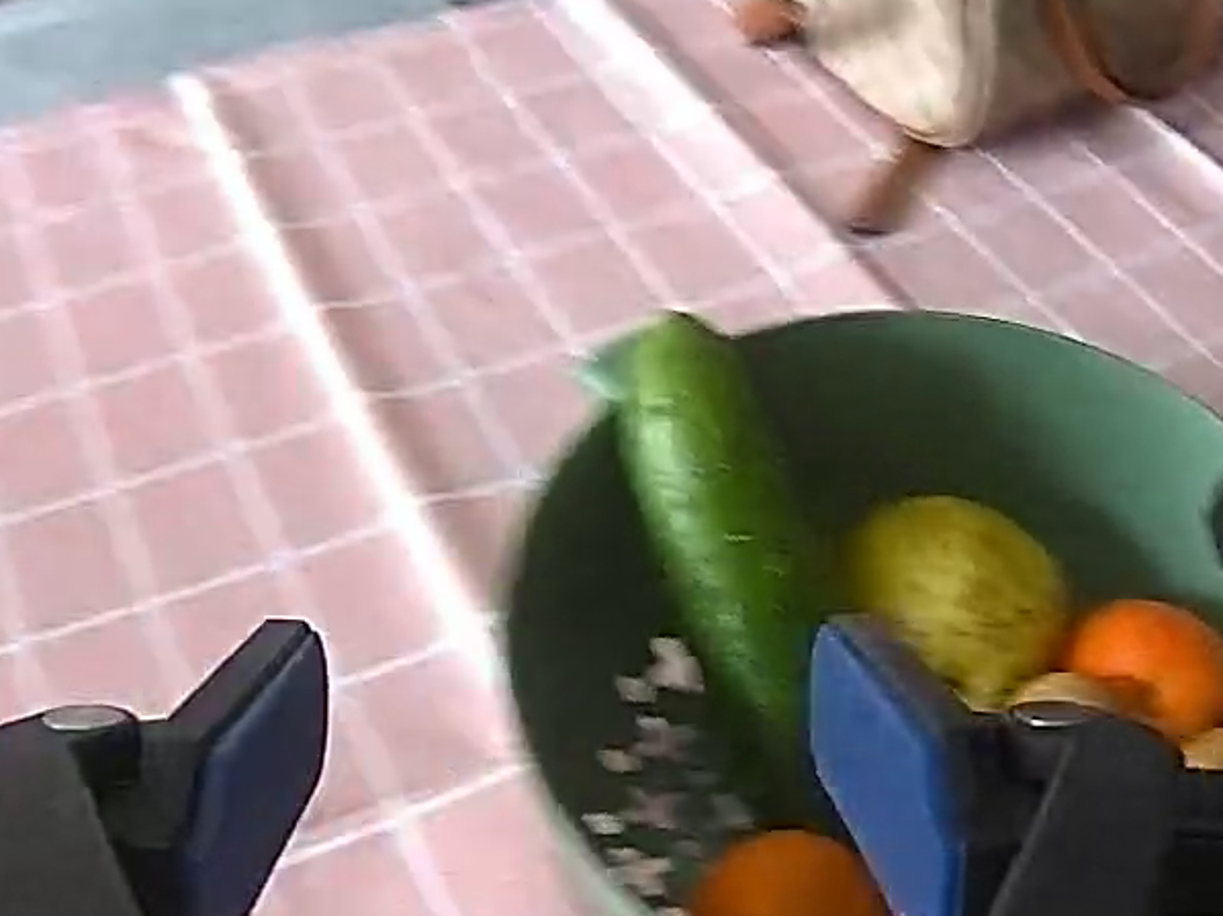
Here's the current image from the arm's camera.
lens-to-cucumber at pixel <745, 569> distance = 31.8cm
width of the cucumber at pixel <745, 569> = 3.4cm
the green bowl at pixel <1052, 432> ↔ the cucumber at pixel <745, 569> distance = 10.5cm
the cucumber at pixel <745, 569> length estimate = 9.7cm
the green bowl at pixel <1052, 432> depth (from camera) = 37.5cm
